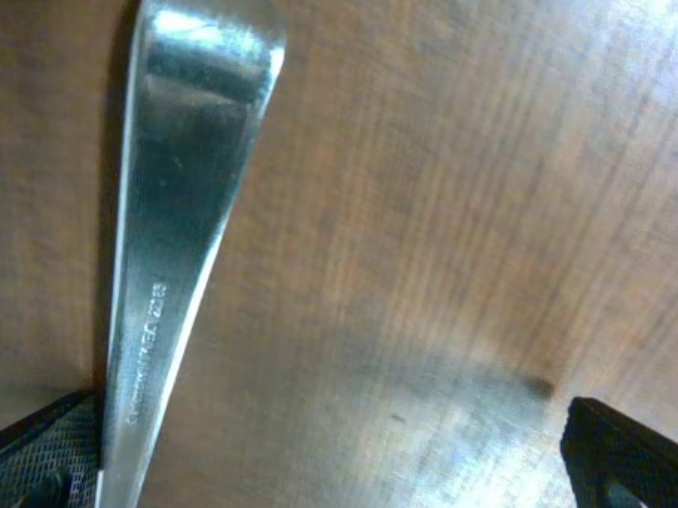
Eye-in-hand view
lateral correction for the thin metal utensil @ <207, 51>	left
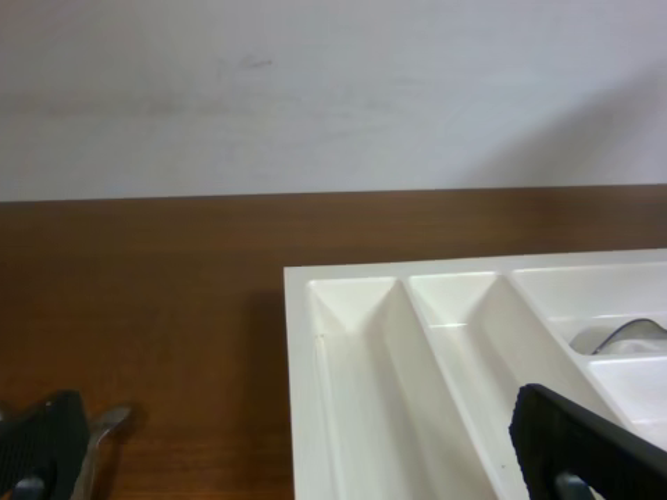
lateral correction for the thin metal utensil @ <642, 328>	right
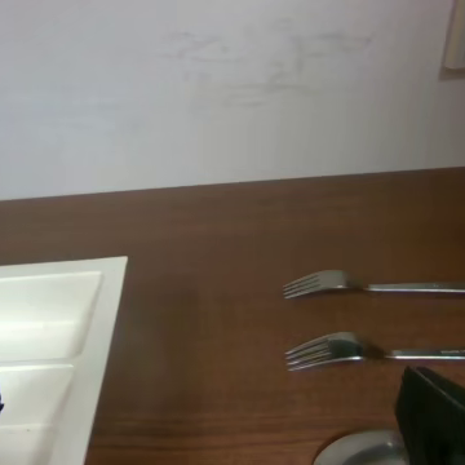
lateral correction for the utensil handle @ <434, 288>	right
